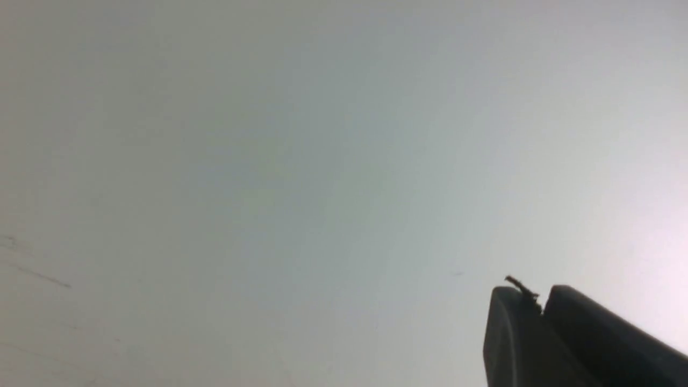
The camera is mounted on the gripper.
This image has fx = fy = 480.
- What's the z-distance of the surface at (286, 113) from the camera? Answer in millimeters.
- 478 millimeters
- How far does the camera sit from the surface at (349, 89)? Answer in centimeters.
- 47.7 centimeters
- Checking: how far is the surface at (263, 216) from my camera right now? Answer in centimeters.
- 49.0 centimeters
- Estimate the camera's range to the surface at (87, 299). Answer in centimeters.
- 49.5 centimeters
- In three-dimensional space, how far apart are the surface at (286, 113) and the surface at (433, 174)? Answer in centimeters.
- 15.9 centimeters
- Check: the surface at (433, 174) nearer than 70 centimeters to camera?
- yes
